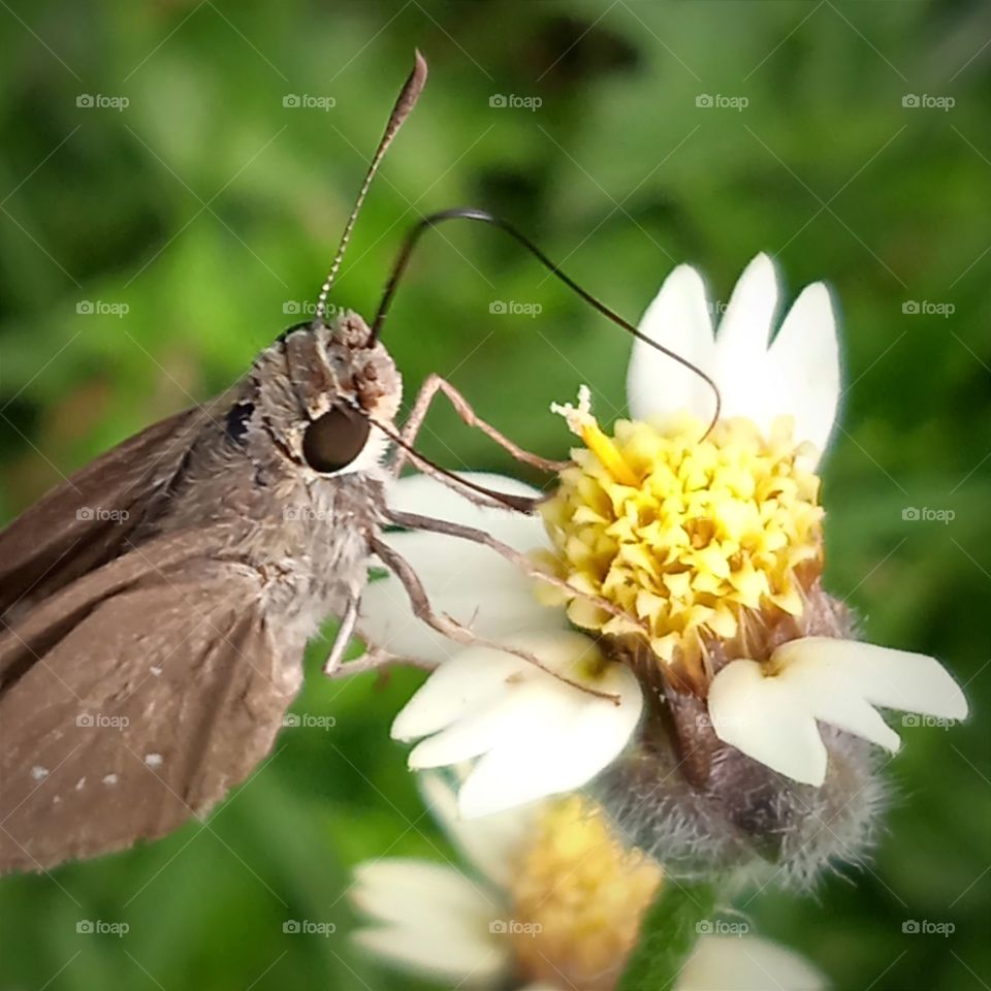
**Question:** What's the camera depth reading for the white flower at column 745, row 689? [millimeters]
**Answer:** 44

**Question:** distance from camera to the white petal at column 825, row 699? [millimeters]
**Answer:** 44

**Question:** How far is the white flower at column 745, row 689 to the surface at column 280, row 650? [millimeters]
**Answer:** 15

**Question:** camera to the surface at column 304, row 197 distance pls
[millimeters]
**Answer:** 60

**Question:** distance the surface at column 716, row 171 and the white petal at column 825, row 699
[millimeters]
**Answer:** 22

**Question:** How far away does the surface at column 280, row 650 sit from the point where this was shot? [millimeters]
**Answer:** 52

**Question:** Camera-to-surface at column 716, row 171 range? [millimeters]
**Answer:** 58

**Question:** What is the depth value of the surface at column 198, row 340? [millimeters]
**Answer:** 60

